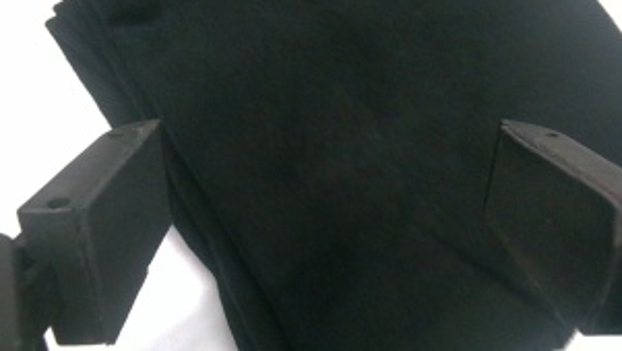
estimated depth of pixel (27, 5) = 15.8 cm
nearer the camera, pixel (387, 261) or pixel (137, 242) = pixel (137, 242)
pixel (149, 114) camera range = 12.4 cm
camera depth of pixel (38, 149) = 14.2 cm
est. distance pixel (341, 271) to pixel (27, 5) = 14.6 cm
